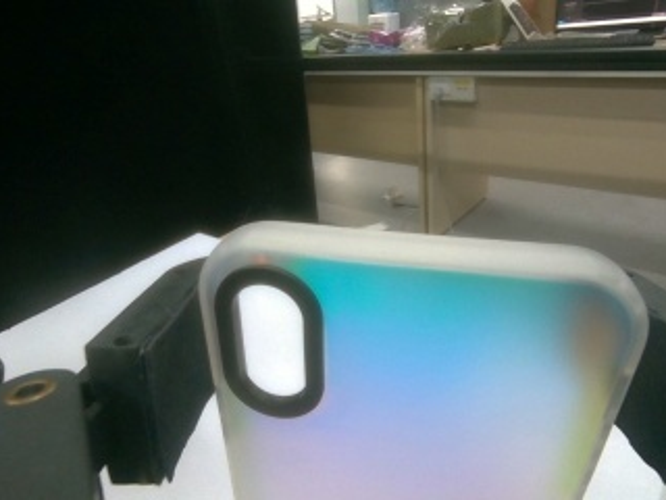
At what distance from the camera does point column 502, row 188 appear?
It's 232.9 centimeters away.
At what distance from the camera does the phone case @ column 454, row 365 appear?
It's 7.0 centimeters away.
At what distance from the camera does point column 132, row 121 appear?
It's 126.4 centimeters away.
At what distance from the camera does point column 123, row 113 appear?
It's 123.6 centimeters away.
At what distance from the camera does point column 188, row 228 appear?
It's 149.7 centimeters away.
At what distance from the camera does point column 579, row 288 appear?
It's 6.2 centimeters away.
